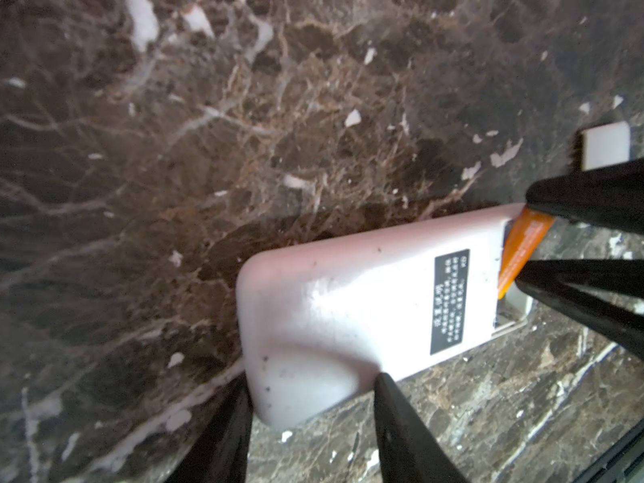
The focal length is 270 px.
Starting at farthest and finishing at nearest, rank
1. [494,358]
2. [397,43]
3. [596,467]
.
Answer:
[596,467] > [494,358] > [397,43]

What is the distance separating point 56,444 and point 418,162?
147mm

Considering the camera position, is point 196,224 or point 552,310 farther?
point 552,310

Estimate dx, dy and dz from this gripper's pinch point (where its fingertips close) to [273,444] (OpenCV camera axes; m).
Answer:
(-0.014, 0.026, 0.012)

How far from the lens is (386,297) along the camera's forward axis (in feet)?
0.295

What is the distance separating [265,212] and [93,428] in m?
0.080

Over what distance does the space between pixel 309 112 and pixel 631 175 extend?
107 millimetres

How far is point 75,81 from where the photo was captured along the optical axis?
2.47 inches

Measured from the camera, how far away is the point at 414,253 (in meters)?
0.092

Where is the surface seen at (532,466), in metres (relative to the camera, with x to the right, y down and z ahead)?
(0.141, 0.141, 0.192)

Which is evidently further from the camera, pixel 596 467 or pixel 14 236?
pixel 596 467

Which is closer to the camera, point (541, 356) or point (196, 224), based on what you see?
point (196, 224)

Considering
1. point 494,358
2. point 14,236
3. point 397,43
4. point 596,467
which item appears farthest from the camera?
point 596,467

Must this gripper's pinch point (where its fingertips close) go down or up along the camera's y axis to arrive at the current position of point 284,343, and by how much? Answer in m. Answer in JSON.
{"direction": "up", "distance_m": 0.021}

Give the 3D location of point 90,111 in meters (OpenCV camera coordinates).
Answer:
(-0.059, -0.031, 0.065)

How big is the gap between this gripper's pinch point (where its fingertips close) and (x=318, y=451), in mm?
40

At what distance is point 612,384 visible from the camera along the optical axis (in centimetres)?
21.6

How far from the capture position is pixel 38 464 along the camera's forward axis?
3.01 inches

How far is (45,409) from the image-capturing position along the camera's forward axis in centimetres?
7.4

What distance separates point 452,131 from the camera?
0.365 ft

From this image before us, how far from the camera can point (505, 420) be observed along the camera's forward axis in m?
0.169

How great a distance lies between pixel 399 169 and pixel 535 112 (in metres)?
0.079

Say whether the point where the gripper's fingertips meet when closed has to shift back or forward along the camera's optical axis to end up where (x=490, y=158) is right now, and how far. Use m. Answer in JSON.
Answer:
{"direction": "forward", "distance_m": 0.027}

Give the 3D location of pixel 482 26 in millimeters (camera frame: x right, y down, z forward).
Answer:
(63, -79, 107)

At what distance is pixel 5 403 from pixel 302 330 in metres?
0.082

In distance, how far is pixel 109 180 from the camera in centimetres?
7.0

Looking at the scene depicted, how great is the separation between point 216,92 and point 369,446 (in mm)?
147
